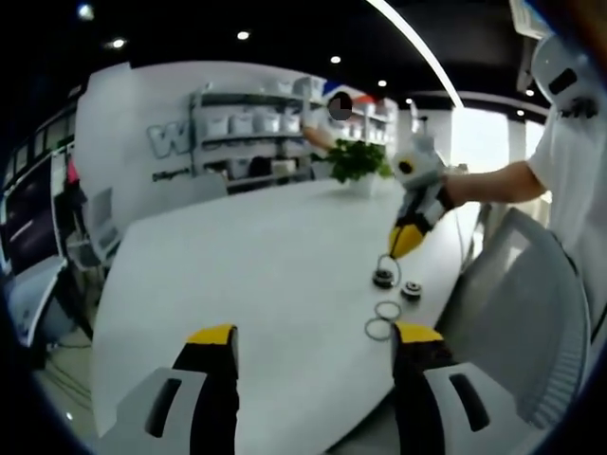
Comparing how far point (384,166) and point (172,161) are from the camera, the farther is point (172,161).
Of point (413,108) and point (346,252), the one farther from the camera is point (413,108).
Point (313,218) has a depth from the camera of 27.9 inches.
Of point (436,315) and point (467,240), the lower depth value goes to point (436,315).
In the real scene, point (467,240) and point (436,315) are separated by 15.4 inches, point to point.
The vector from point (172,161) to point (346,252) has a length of 100.6 inches.
